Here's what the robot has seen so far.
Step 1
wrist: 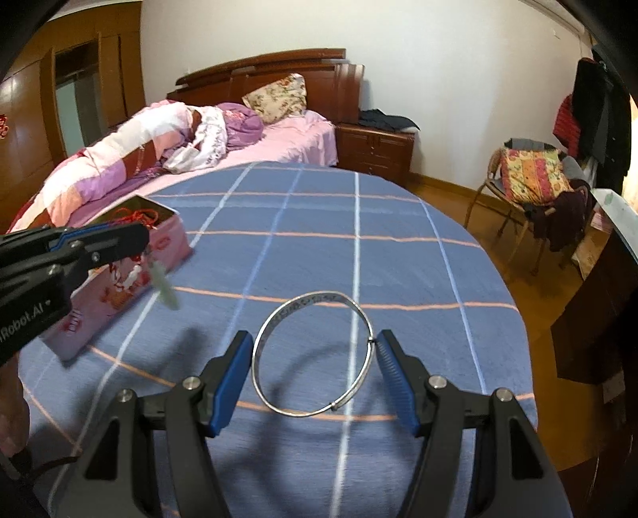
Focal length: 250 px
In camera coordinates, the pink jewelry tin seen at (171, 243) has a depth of 219 millimeters.
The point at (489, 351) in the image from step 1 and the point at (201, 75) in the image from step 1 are 2655 millimeters apart.
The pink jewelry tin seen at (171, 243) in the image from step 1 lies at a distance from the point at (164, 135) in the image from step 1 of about 907 millimeters.
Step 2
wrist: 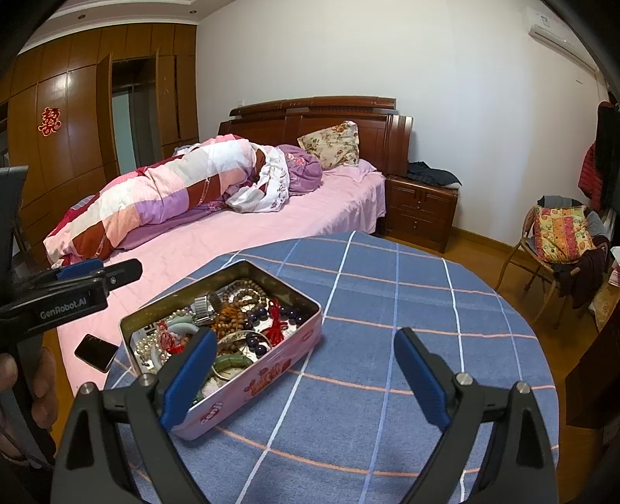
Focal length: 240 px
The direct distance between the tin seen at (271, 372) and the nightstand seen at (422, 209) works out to 1597 millimeters.
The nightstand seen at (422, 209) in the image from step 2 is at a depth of 1464 millimeters.
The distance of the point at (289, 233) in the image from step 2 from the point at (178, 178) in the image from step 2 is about 511 millimeters.
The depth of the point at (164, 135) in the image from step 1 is 769 millimeters.
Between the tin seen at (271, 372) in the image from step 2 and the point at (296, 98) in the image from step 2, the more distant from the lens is the point at (296, 98) in the image from step 2.
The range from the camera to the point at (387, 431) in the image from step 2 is 168 millimeters.
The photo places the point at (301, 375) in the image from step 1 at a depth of 149 millimeters.
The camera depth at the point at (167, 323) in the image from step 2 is 250 millimeters.
